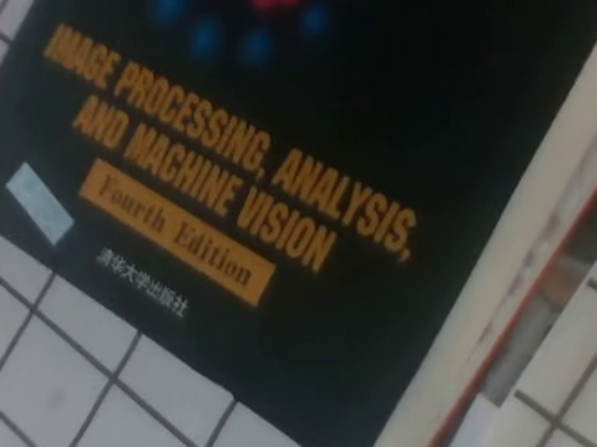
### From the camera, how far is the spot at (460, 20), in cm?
The spot at (460, 20) sits about 29.9 cm away.

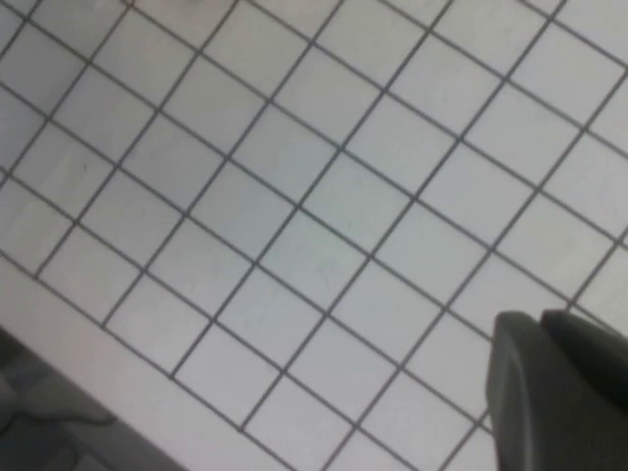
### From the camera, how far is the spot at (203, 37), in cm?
The spot at (203, 37) sits about 33.8 cm away.

